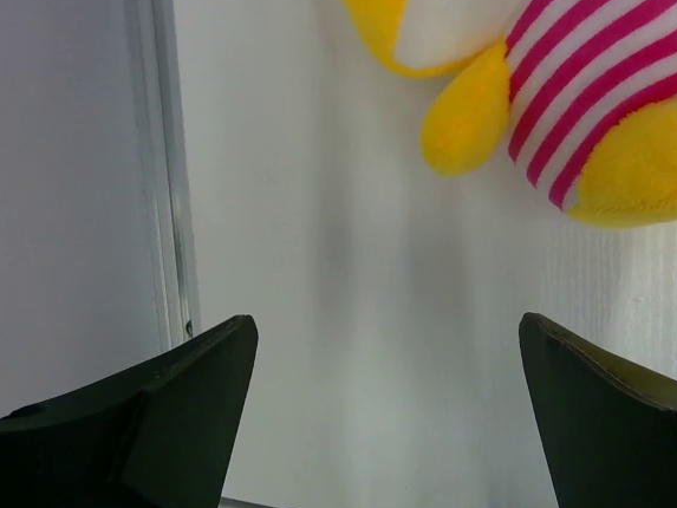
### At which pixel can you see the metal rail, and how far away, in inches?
(158, 194), 12 inches

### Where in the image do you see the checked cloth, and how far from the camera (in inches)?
checked cloth not visible

